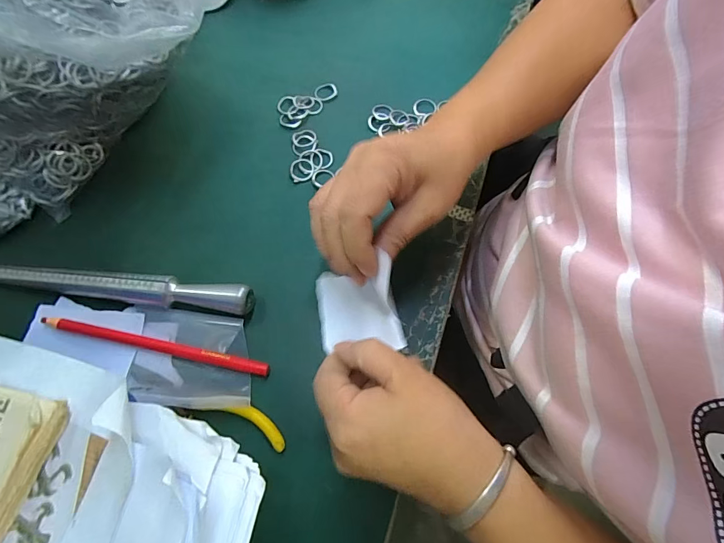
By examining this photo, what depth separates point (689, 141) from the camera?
0.16 meters

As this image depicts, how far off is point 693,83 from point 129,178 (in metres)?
0.39

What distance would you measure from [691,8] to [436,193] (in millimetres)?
136

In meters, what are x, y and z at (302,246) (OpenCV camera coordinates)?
(-0.049, -0.020, 0.316)

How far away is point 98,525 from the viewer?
0.484ft

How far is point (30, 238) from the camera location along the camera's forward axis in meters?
0.32

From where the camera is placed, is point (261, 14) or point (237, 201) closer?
point (237, 201)

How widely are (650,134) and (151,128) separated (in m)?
0.38

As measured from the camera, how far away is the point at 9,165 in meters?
0.31

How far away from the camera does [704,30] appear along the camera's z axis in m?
0.16

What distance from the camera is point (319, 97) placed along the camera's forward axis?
0.38 meters

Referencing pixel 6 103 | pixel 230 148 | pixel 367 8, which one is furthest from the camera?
pixel 367 8

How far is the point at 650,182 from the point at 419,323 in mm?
164

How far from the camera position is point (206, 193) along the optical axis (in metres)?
0.33

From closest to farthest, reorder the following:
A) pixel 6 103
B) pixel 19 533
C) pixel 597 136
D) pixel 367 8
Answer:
pixel 19 533, pixel 597 136, pixel 6 103, pixel 367 8

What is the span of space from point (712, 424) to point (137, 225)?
0.37 meters

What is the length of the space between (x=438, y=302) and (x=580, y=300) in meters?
0.12

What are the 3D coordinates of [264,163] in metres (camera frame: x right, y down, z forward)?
(-0.090, -0.099, 0.351)

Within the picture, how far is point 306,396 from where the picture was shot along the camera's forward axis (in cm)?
27.1

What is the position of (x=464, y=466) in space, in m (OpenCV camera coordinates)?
(0.050, 0.094, 0.185)

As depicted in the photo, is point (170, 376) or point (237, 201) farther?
point (237, 201)

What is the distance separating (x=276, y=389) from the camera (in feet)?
0.89

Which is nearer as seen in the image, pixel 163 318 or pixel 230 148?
pixel 163 318
